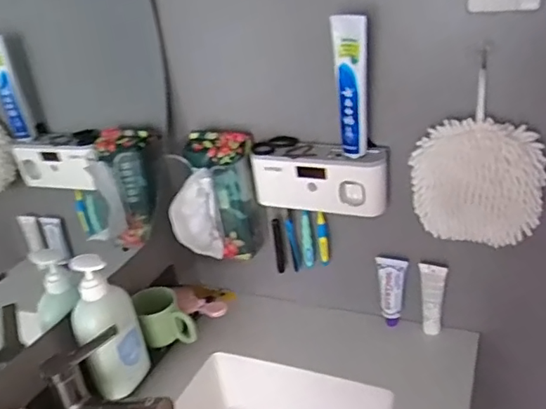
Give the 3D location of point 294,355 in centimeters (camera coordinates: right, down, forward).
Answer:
(4.2, 29.3, 104.4)

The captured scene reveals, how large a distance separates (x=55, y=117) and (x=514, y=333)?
48.59 inches

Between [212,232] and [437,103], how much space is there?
0.422m

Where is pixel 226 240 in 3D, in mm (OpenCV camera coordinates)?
(-82, 63, 955)

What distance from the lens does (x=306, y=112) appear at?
38.19 inches

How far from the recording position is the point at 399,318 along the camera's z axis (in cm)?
96.2

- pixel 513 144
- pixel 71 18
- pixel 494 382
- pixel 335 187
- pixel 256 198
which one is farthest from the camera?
pixel 494 382

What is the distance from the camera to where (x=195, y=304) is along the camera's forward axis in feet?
3.139

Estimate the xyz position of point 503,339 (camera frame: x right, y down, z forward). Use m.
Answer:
(0.608, 0.356, 1.419)

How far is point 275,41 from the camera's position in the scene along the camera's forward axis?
0.988m

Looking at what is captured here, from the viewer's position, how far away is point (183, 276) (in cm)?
106.2

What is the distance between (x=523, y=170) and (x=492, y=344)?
879mm

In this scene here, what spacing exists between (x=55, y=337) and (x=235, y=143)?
0.400 meters

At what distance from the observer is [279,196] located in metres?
0.905

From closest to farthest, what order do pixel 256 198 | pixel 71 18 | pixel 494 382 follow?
pixel 256 198 → pixel 71 18 → pixel 494 382

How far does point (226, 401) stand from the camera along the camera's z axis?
962 mm

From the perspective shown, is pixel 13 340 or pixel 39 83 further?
pixel 39 83

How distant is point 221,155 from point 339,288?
1.098 feet

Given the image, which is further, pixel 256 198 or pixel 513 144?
pixel 256 198

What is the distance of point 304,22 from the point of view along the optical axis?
0.946 m

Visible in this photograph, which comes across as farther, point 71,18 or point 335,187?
point 71,18

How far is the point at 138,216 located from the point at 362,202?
42.7 centimetres

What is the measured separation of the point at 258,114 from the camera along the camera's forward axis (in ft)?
3.407
